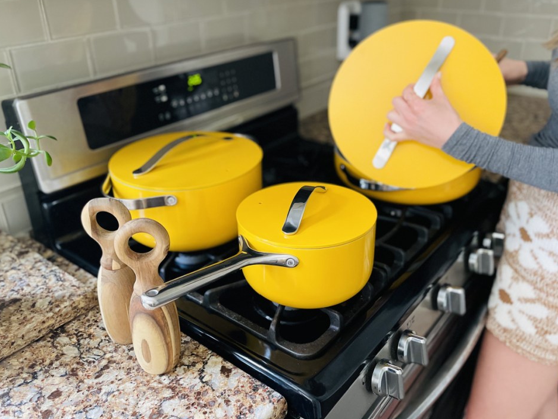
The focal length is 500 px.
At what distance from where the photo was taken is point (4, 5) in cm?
81

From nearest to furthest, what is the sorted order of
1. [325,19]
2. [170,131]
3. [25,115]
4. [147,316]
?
[147,316]
[25,115]
[170,131]
[325,19]

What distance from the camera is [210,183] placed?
30.2 inches

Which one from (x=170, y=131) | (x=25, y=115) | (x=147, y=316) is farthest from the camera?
(x=170, y=131)

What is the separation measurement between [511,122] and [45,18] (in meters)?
1.20

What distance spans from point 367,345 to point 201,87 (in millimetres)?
680

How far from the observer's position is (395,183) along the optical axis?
0.91 meters

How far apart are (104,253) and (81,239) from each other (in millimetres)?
308

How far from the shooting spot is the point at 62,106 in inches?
33.9

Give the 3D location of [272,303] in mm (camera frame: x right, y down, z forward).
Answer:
(-9, 139, 748)

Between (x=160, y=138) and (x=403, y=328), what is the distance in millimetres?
551

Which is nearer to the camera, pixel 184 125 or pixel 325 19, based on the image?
pixel 184 125

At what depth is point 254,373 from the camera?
63 cm

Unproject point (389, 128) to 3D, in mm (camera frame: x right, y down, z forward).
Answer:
(202, -147, 911)

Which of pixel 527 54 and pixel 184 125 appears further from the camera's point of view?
pixel 527 54

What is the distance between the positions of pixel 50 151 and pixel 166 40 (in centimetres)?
36

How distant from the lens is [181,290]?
55 centimetres

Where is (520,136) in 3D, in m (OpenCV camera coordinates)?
(0.63, -0.19, 1.30)

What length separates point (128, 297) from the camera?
0.66 metres

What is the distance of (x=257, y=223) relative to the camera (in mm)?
681

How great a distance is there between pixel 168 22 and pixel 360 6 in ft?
2.09

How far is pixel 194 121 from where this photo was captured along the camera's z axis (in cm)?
109
